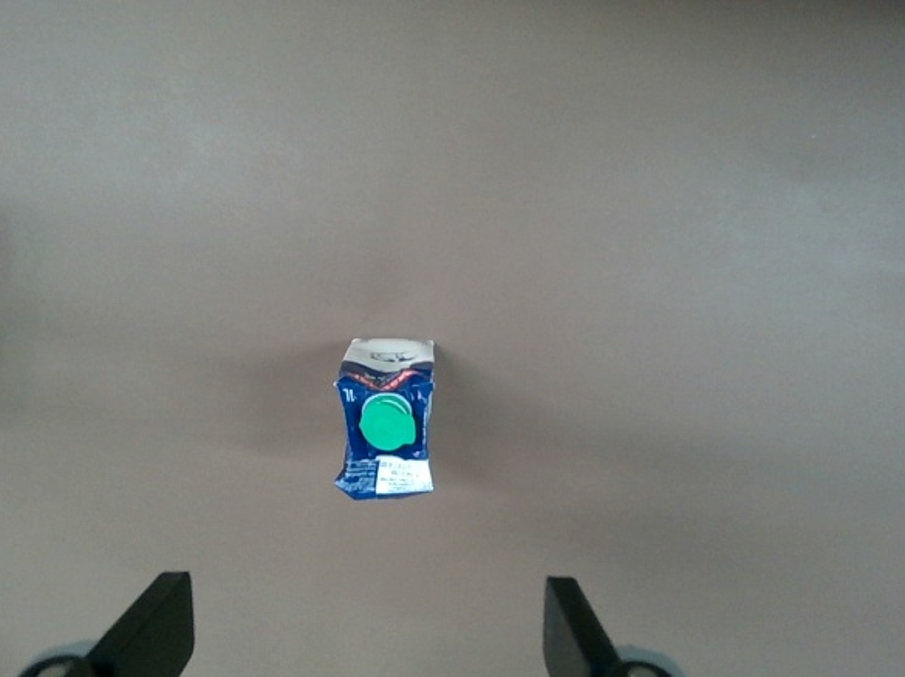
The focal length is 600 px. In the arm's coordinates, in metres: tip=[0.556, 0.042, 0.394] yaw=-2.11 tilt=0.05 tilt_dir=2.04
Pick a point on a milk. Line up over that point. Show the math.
Milk: at (387, 419)
Spot straight below the gripper: (401, 421)
Offset right in the picture ≈ -0.009 m
Offset up in the picture ≈ 0.001 m
Picture right, in the arm's axes = (cos(yaw), sin(yaw)) = (cos(-2.11), sin(-2.11)) = (-0.513, -0.858)
Picture up, in the arm's axes = (-sin(yaw), cos(yaw)) = (0.858, -0.513)
Move = offset right * picture right + offset up * picture up = -0.009 * (-0.513, -0.858) + 0.001 * (0.858, -0.513) = (0.005, 0.007) m
New position = tip + move = (0.556, 0.042) + (0.005, 0.007) = (0.561, 0.049) m
Length of the move = sqrt(0.005^2 + 0.007^2) = 0.009 m
Lined up to begin with (within 0.02 m)? 0.009 < 0.02, so yes
